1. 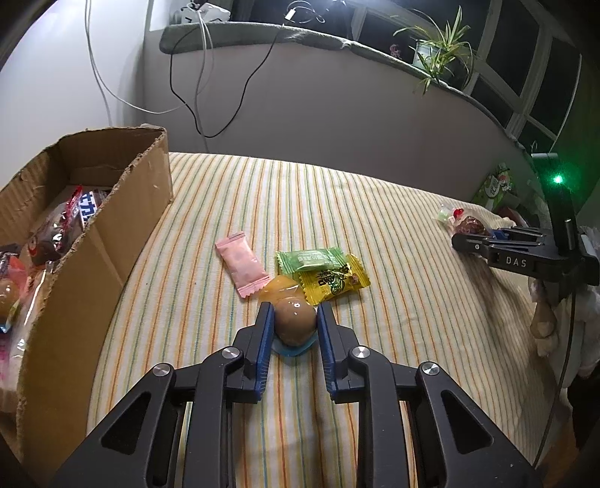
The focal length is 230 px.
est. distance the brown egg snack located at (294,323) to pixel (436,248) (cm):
18.2
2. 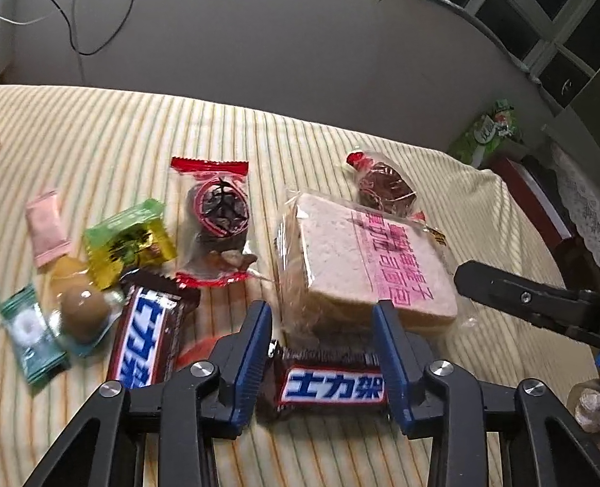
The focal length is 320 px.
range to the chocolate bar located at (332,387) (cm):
13.9
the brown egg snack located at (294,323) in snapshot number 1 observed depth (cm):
11.5
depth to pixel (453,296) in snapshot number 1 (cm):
17.5
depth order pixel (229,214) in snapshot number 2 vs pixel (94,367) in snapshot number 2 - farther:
pixel (229,214) in snapshot number 2
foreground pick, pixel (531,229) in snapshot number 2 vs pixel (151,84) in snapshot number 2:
pixel (531,229) in snapshot number 2
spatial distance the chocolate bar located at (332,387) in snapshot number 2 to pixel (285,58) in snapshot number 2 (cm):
59.5
